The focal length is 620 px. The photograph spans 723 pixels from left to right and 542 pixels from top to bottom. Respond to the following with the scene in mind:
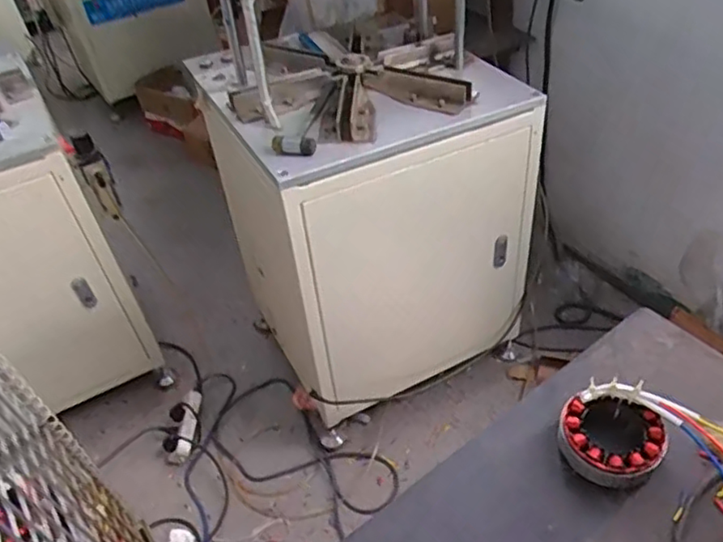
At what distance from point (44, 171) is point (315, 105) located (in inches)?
20.45

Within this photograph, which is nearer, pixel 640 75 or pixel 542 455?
pixel 542 455

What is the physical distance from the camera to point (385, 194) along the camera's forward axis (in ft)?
3.659

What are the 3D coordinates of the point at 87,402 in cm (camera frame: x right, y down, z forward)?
(-68.0, 32.8, 159.7)

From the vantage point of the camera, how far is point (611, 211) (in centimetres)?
170.6

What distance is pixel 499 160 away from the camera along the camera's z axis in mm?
1187

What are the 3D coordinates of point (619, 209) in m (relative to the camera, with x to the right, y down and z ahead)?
(0.720, -0.171, 1.691)

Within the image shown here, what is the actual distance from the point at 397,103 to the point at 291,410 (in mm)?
796

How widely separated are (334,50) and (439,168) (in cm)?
34.9

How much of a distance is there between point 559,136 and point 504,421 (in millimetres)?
1328

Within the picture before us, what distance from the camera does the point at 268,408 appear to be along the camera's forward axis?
1.575 m

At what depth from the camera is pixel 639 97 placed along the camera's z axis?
1558mm

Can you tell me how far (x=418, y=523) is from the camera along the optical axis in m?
0.501

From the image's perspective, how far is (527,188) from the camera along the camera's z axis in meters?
1.246

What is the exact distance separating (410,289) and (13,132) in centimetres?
80.3

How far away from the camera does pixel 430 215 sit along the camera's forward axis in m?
1.202

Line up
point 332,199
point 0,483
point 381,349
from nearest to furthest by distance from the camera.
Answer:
point 0,483 < point 332,199 < point 381,349

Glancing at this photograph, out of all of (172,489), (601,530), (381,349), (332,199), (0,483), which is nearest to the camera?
(601,530)

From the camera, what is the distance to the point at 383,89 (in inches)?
46.49

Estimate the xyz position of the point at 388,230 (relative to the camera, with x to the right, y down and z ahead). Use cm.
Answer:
(5.1, -7.7, 117.2)

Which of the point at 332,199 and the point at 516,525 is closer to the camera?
the point at 516,525

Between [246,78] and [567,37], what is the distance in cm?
87.0

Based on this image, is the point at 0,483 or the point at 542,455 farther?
the point at 0,483
